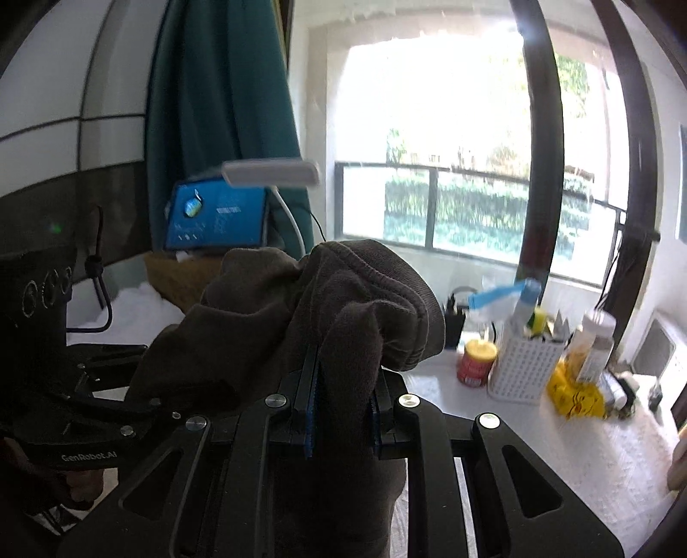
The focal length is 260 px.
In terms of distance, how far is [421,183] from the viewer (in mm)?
1724

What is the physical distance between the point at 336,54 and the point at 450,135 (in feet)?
3.29

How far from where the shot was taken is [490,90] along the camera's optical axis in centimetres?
109.9

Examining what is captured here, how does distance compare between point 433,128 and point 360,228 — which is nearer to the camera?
point 433,128

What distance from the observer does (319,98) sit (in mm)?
1612

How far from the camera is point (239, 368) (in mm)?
127

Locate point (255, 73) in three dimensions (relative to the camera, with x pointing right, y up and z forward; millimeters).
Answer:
(-162, 402, 375)

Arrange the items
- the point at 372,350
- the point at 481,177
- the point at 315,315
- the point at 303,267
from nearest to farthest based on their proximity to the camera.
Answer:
the point at 372,350
the point at 315,315
the point at 303,267
the point at 481,177

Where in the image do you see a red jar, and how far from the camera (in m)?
(477, 363), 0.349 m

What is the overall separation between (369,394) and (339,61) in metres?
2.06

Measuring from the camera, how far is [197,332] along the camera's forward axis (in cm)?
12.9

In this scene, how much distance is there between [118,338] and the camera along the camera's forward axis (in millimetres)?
348

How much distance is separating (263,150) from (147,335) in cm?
40.9

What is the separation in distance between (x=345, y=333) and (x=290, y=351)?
1.59 inches

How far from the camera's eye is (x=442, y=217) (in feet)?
5.79

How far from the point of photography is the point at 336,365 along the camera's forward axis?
9.2cm

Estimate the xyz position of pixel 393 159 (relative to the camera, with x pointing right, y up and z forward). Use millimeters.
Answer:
(379, 869, 1714)

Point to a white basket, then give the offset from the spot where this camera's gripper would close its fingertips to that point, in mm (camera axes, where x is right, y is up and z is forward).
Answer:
(523, 365), offset (259, -82, 167)

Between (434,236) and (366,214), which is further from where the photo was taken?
(366,214)
